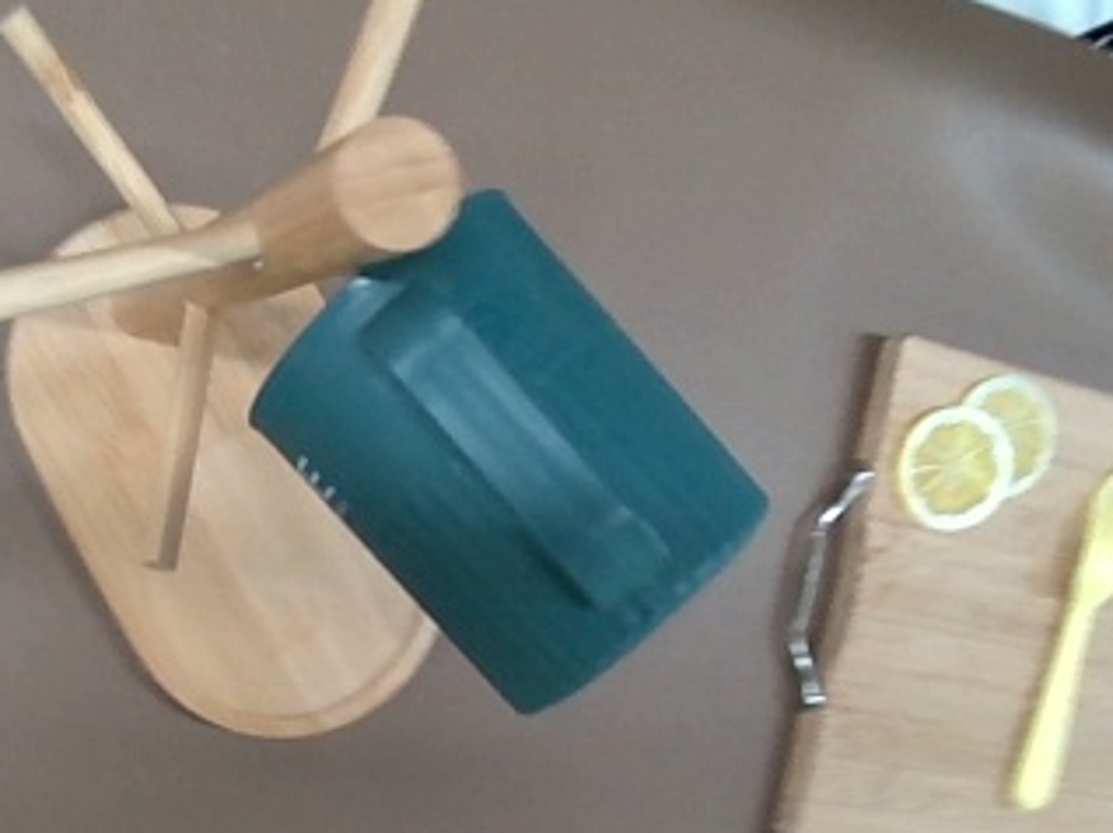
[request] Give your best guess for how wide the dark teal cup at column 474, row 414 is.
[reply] 0.094 m
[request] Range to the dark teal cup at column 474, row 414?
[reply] 0.264 m
